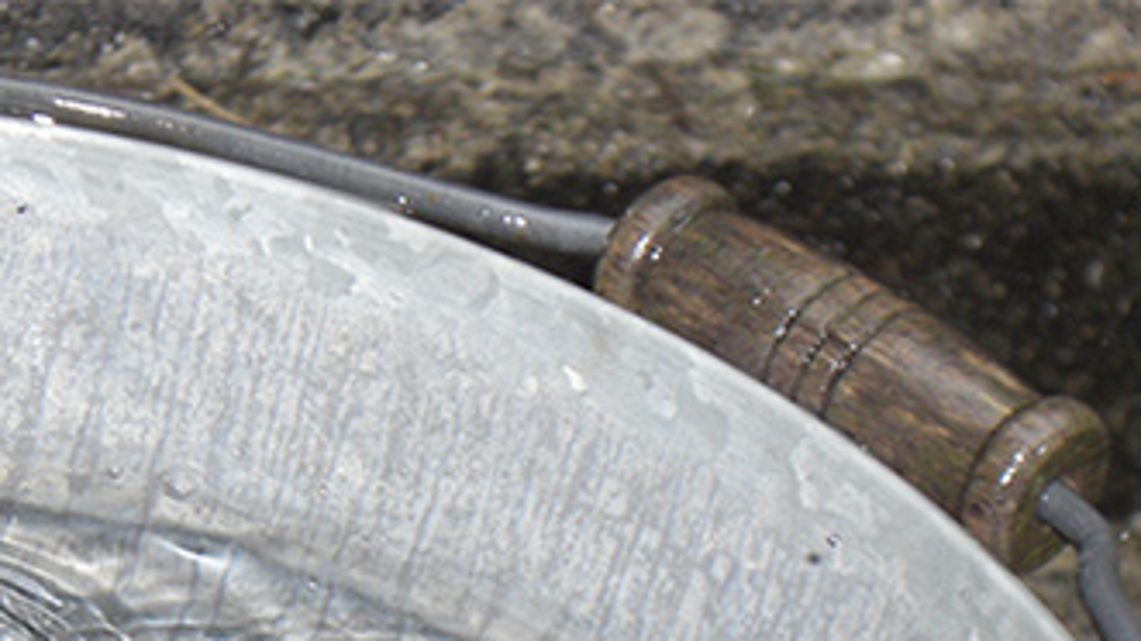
1. How far away does the wooden handle grip sit from the point where this was shot?
53.8cm
2. Depth reading at the spot at pixel (15, 439)?
60.5cm
3. what depth is the spot at pixel (618, 470) at
55.2cm
4. Is the spot at pixel (460, 415) out past 120cm from the camera?
nope
5. 100cm — is the spot at pixel (229, 515) closer than that to the camera?
yep
6. how far is the wooden handle grip at (856, 363) from the spot at pixel (618, 470) in real life
4.4cm
